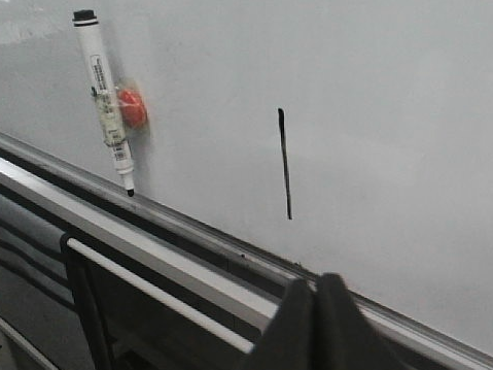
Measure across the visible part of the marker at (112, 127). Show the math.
Real size ≈ 13.4 cm
Edge pixels: (83, 10), (130, 195)
Size in the image = √((130 − 83)² + (195 − 10)²) = 191 px
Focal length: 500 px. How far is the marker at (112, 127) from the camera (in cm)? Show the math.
Distance from the camera = focal length × real size ÷ size in the image = 500 × 13.4 ÷ 191 = 35.1 cm
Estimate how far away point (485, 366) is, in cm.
26.9
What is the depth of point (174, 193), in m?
0.39
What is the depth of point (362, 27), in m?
0.23
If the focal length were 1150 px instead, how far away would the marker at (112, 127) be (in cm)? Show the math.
Distance from the camera = focal length × real size ÷ size in the image = 1150 × 13.4 ÷ 191 = 80.7 cm
